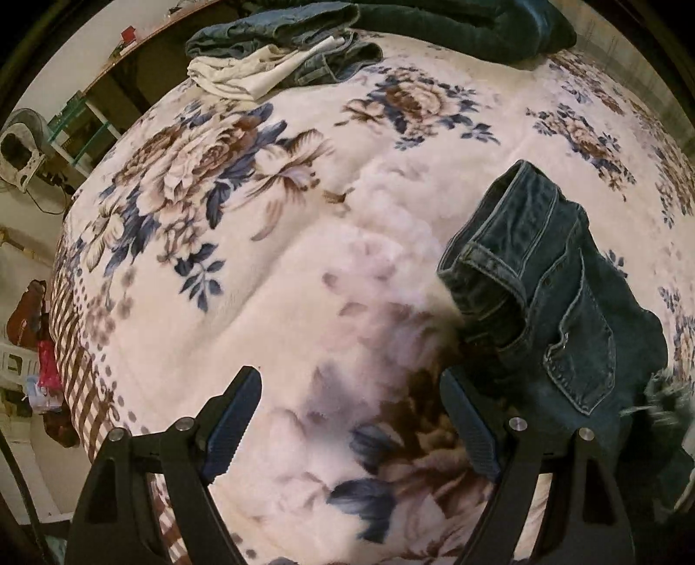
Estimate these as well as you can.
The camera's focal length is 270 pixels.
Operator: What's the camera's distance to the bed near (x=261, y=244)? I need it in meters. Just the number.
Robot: 0.215
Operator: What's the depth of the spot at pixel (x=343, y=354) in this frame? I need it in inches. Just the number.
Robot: 7.4
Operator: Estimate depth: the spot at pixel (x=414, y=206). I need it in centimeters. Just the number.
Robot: 22.1
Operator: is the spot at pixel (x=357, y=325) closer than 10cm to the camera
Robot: nope
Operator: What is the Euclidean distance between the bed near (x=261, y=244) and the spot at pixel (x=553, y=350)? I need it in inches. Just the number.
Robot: 9.1
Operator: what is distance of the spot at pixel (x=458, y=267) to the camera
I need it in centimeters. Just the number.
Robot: 13.3
